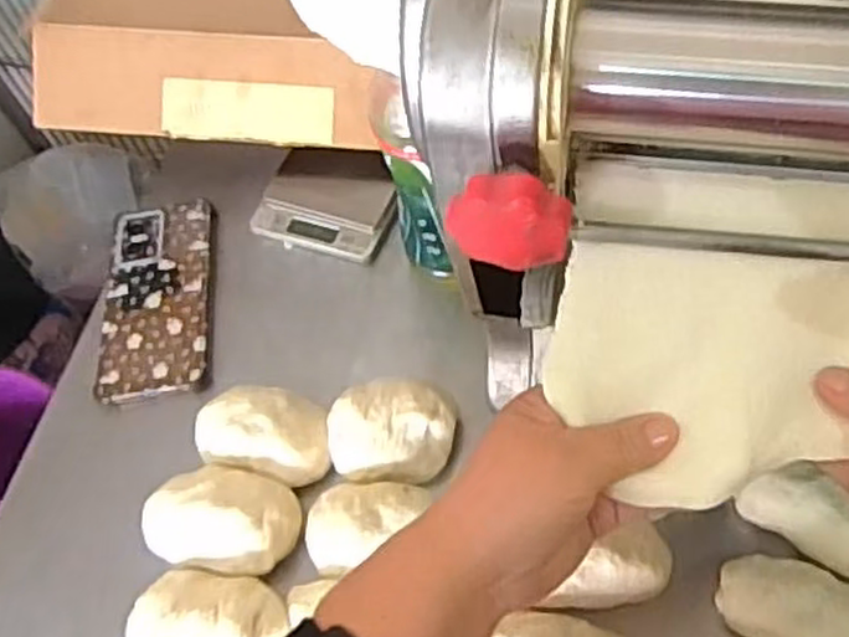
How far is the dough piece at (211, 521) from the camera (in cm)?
56.9
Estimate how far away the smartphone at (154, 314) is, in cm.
68.0
